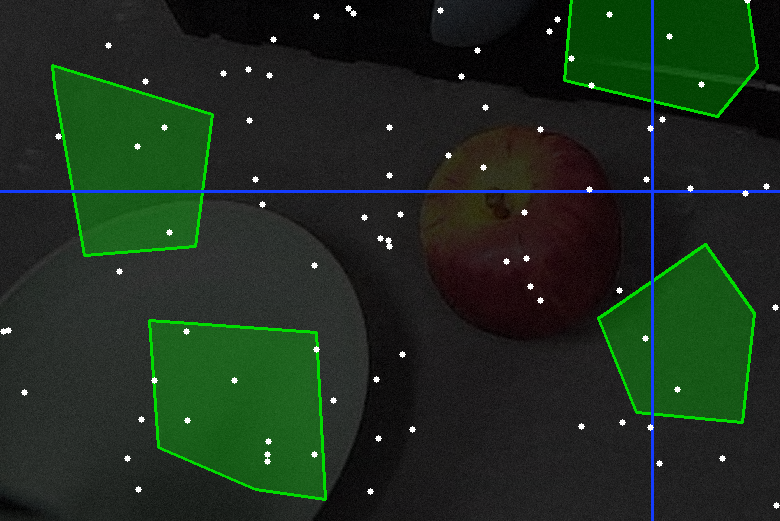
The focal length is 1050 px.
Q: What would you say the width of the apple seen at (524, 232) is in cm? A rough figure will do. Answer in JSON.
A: {"value_cm": 7}
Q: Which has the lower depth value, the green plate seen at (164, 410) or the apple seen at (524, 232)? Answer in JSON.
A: {"value": "apple"}
